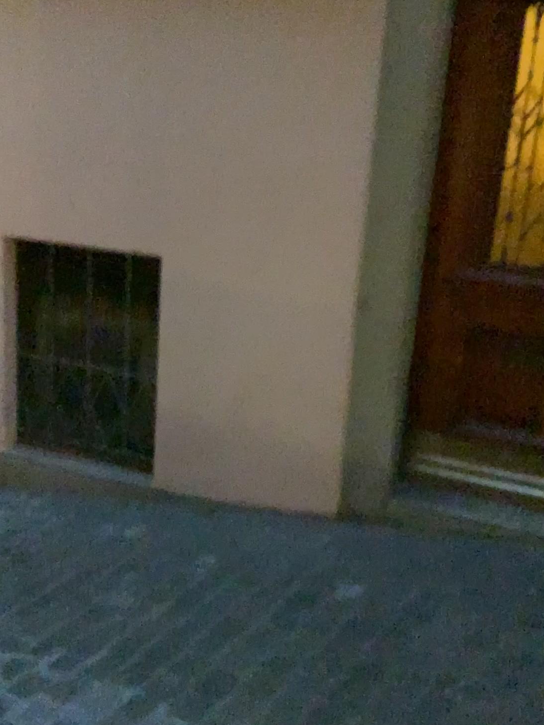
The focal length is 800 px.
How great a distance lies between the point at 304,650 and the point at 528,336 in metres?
1.38

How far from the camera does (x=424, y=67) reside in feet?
8.61

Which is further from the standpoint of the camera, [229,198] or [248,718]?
[229,198]

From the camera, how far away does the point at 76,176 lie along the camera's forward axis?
316 centimetres

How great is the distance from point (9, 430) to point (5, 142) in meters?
1.26

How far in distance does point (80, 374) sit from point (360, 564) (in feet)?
5.20

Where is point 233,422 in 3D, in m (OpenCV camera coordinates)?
(-0.15, 0.24, 3.15)

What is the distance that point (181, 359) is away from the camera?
3168 mm

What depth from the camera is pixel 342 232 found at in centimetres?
282

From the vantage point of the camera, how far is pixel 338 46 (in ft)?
8.79

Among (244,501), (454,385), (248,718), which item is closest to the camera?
(248,718)

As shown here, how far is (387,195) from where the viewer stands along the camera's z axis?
107 inches

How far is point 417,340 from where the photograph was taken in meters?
2.97

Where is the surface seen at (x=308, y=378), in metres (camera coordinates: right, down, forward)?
(0.14, 0.06, 2.99)

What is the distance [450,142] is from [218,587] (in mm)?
1702

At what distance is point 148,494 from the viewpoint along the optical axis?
333cm

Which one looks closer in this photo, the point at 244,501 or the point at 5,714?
the point at 5,714

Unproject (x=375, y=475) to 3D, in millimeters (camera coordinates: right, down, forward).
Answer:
(384, 416, 2988)

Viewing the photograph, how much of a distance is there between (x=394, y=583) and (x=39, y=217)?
2.00 meters

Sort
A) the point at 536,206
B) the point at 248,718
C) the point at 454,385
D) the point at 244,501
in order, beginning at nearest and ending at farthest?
the point at 248,718
the point at 536,206
the point at 454,385
the point at 244,501

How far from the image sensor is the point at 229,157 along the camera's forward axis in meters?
2.91

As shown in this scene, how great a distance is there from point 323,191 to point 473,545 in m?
1.32

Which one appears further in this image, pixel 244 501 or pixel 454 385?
pixel 244 501
